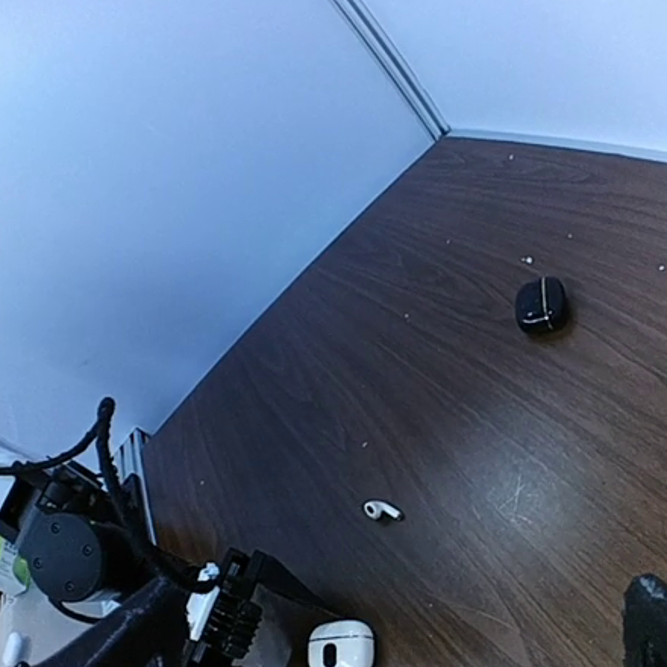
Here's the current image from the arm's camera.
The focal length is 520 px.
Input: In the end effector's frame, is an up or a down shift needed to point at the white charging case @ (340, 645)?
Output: Down
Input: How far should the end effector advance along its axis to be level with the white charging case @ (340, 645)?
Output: 14.4 cm
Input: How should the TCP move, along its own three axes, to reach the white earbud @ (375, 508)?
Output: 2.0 cm left / 19.3 cm down / 24.7 cm forward
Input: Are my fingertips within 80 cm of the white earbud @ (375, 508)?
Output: Yes
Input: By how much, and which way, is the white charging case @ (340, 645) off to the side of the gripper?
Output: 4.2 cm left
